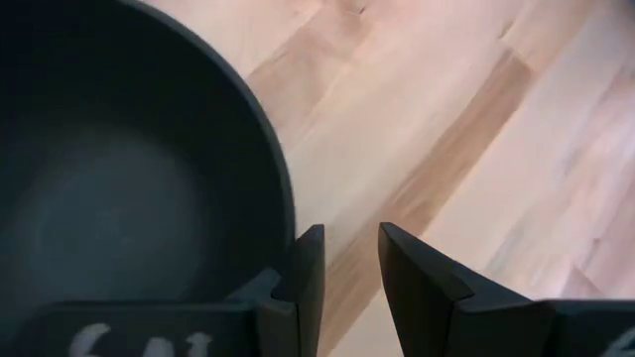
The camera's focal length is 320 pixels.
TCP move to the black bowl at [130, 178] (L/R, U/D, F/B) = 10.3 cm to the left / 0.3 cm up / 5.0 cm forward.
